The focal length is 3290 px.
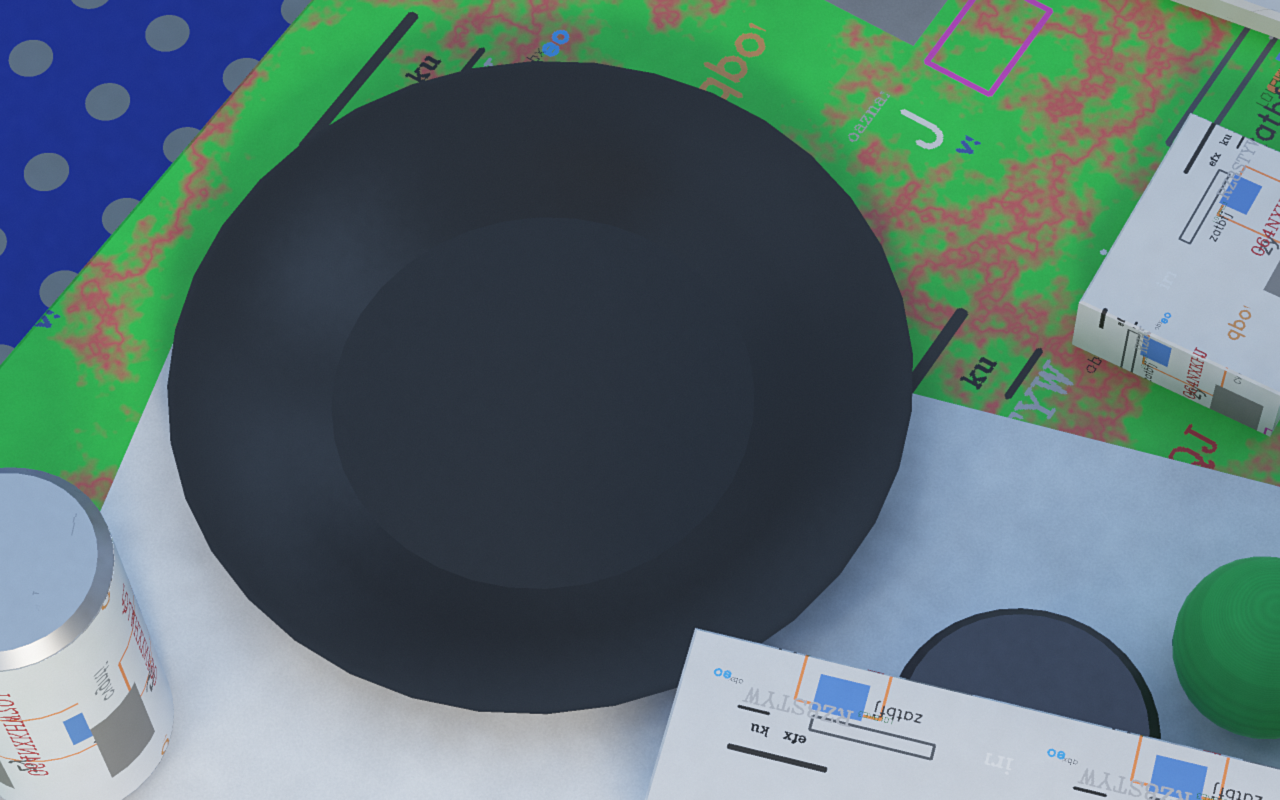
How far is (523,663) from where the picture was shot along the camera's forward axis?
105.2cm

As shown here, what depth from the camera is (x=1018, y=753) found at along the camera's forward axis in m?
0.890

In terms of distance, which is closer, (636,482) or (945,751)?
(945,751)

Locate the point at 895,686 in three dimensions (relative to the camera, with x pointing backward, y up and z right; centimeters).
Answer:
(-90.0, -7.8, 7.0)

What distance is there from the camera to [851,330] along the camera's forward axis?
1106mm

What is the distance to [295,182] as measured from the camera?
1136 mm

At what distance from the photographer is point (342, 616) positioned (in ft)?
3.478

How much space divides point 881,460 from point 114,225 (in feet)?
2.972

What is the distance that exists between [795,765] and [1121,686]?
0.555 ft

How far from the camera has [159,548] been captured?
1093 millimetres

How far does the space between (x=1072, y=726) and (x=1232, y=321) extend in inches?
9.44

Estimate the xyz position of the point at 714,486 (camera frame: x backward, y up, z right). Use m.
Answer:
(-1.093, -0.029, 0.025)

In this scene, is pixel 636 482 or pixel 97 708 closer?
pixel 97 708

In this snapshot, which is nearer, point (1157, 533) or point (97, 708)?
point (97, 708)

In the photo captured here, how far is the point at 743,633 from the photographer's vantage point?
104.8 cm

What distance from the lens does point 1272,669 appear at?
1.004 m

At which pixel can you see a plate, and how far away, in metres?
(539, 385), 1.114 metres

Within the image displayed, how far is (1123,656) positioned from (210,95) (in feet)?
3.352
